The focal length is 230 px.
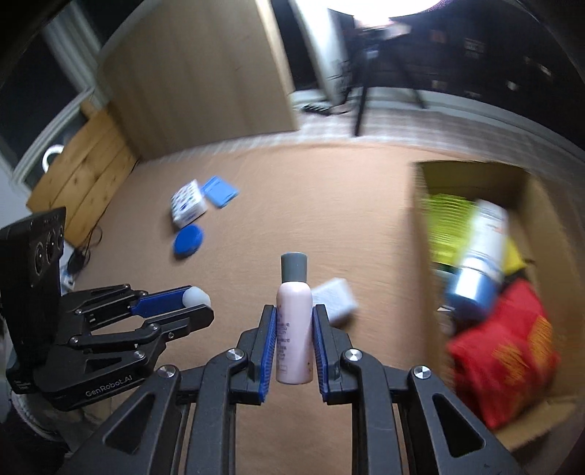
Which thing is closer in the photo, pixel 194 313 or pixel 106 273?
pixel 194 313

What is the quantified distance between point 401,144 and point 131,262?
51.4 centimetres

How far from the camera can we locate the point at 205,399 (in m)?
0.05

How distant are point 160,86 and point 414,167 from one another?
564mm

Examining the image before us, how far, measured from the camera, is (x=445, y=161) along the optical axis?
0.17 m

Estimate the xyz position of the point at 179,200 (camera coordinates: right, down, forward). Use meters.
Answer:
(-0.190, -0.088, 0.333)

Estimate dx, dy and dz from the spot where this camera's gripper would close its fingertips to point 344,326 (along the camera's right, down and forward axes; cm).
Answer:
(4.7, 3.1, 6.9)

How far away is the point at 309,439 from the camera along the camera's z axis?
15.3cm

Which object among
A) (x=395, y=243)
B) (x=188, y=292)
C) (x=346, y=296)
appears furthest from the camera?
(x=395, y=243)

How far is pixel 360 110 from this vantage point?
30.1cm

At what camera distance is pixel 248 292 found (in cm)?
24.5

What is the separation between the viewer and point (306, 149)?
34.0 centimetres

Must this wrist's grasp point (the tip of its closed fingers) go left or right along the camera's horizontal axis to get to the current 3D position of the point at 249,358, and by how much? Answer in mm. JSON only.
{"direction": "left", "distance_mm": 18}

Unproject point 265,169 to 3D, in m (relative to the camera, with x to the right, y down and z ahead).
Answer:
(-0.044, -0.136, 0.344)

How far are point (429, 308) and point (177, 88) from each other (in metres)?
0.60

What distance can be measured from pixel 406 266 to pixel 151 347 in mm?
225

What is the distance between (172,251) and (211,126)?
0.996 ft

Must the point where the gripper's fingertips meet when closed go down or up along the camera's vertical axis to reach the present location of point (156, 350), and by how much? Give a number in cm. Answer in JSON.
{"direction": "down", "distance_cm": 2.1}

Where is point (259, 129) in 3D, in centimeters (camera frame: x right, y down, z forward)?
(-6.9, -25.1, 40.5)

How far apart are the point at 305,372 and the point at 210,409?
0.208ft

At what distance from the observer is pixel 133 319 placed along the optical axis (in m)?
0.28

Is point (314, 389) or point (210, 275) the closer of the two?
point (314, 389)

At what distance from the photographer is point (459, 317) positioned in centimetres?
15.0

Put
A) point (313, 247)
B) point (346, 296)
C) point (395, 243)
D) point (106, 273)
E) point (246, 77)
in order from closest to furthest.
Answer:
point (346, 296)
point (395, 243)
point (313, 247)
point (246, 77)
point (106, 273)

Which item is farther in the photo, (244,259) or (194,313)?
(244,259)

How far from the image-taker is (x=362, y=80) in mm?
268

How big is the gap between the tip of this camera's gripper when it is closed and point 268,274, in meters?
0.12
